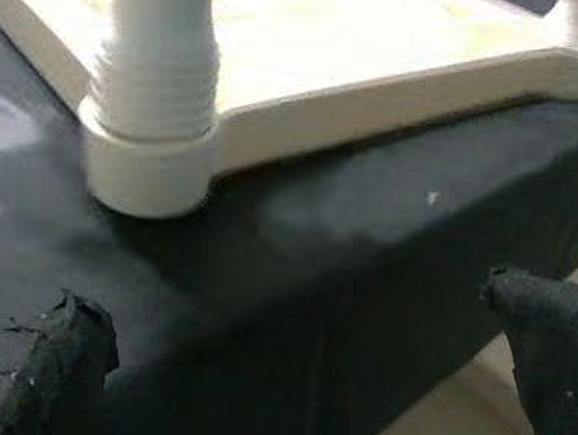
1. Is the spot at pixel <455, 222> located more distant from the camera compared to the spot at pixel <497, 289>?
yep
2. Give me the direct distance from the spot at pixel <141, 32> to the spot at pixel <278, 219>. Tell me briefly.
Around 3.1 inches, point to point.
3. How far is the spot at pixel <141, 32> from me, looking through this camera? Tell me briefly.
Roughly 7.1 inches.
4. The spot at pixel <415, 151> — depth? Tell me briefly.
About 11.0 inches from the camera.
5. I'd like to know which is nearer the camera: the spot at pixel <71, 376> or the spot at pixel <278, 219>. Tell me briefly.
That would be the spot at pixel <71, 376>.
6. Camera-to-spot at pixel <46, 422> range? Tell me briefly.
Looks like 2.9 inches.
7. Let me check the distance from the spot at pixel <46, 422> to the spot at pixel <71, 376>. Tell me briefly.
I'd say 0.4 inches.
